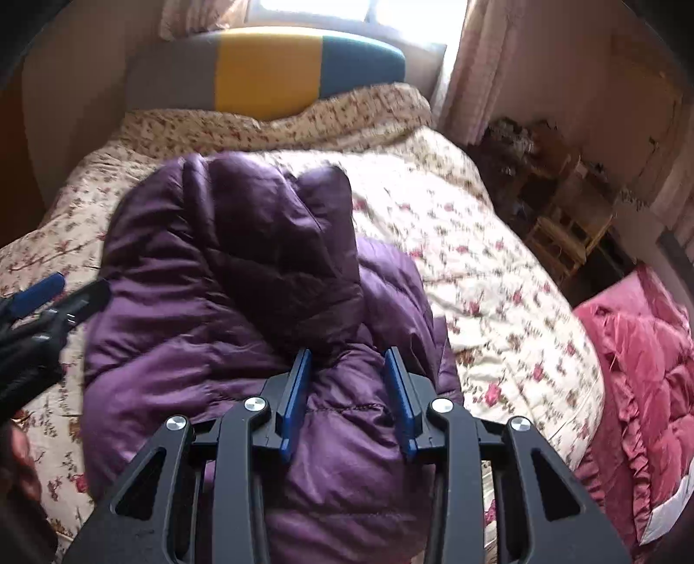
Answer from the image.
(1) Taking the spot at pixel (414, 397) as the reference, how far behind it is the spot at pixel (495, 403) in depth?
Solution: 14.1 centimeters.
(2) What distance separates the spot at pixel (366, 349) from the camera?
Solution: 13.2 centimeters.
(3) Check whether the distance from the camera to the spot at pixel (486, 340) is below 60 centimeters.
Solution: Yes.
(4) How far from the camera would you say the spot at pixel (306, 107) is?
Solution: 82.4 centimeters.
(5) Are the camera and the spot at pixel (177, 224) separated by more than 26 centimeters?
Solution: No.
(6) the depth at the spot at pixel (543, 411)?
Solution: 21.9 centimeters.
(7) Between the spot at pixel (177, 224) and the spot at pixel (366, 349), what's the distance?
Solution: 13.3 centimeters.
